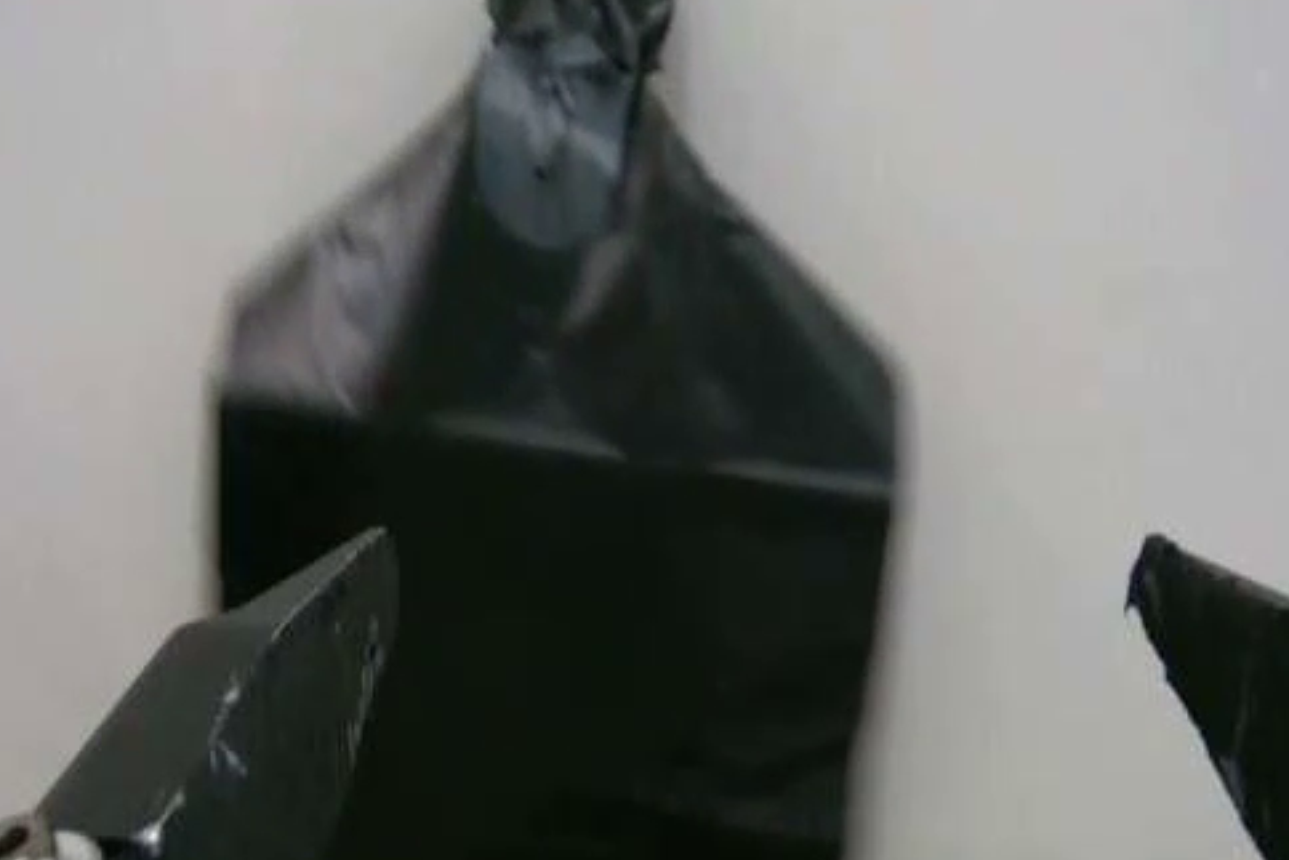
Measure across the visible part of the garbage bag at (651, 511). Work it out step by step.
True span ≈ 28.9 cm
Endpoints: (219, 511), (893, 511)
Span in the image = 893 - 219 = 674 px
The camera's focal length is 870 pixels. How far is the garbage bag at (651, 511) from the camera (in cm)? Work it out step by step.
Depth = focal length × true span / span in the image = 870 × 28.9 / 674 = 37.3 cm
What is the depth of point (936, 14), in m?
0.367
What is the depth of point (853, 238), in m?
0.384
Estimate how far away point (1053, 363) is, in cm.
38.1
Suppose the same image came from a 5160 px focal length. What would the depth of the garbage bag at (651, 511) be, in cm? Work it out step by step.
Depth = focal length × true span / span in the image = 5160 × 28.9 / 674 = 221.3 cm
